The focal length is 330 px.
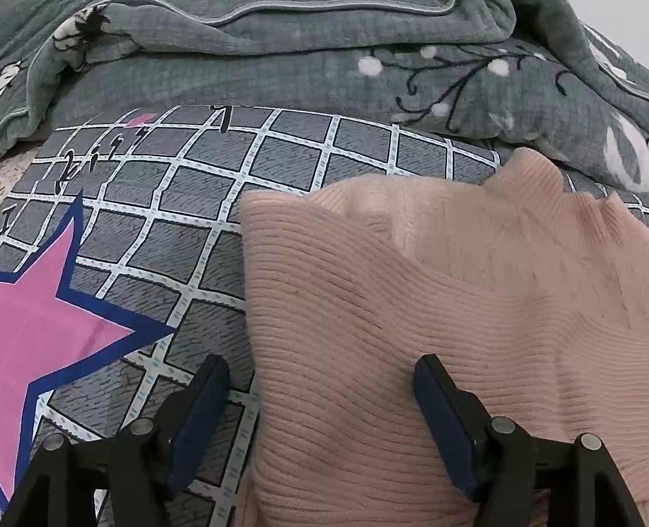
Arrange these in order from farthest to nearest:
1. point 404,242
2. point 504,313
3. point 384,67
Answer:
point 384,67 > point 404,242 > point 504,313

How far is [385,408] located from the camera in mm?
96

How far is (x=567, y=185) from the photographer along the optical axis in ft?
0.707

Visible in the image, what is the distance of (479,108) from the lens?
226 mm

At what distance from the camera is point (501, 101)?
21.7 cm

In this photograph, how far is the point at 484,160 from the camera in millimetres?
215

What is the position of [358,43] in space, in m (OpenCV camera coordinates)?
(0.028, -0.181, 0.225)

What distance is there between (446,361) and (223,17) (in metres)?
0.302

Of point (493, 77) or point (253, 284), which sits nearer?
point (253, 284)

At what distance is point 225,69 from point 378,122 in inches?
5.46

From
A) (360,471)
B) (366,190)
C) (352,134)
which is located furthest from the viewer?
(352,134)

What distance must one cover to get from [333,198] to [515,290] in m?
0.100

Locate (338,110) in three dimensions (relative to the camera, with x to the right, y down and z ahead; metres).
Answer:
(0.012, -0.123, 0.244)

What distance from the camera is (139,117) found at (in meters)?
0.210

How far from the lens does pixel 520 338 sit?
0.114 meters

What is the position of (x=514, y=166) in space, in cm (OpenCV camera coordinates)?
(13.1, -6.8, 19.2)

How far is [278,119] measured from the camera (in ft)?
0.680

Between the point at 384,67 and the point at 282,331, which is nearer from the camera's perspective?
the point at 282,331

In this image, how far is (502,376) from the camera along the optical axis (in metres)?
0.104

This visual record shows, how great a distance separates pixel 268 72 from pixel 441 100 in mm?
143

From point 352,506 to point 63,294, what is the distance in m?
0.157

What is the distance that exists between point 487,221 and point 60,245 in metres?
0.244

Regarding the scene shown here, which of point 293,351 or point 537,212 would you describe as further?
point 537,212
